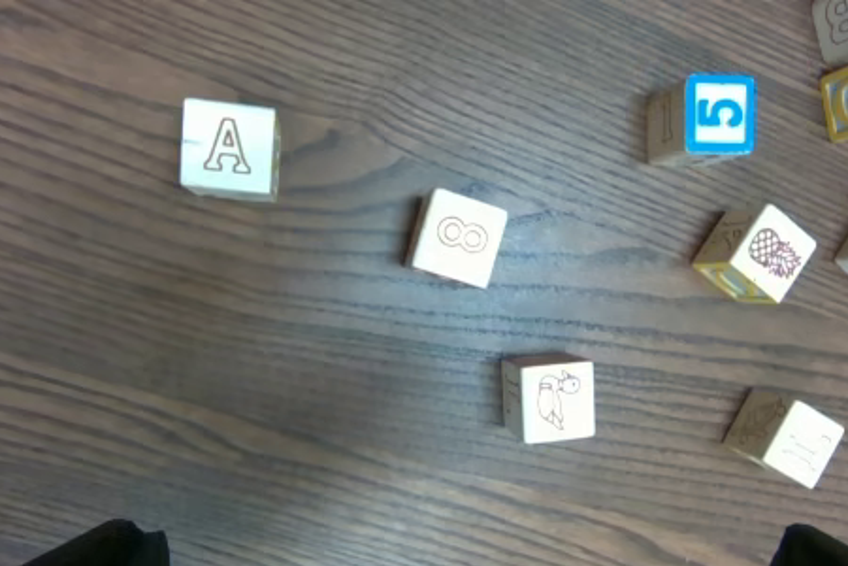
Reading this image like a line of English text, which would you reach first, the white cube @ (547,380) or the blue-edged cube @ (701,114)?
the white cube
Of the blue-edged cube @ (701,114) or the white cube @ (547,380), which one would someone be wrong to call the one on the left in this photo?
the blue-edged cube
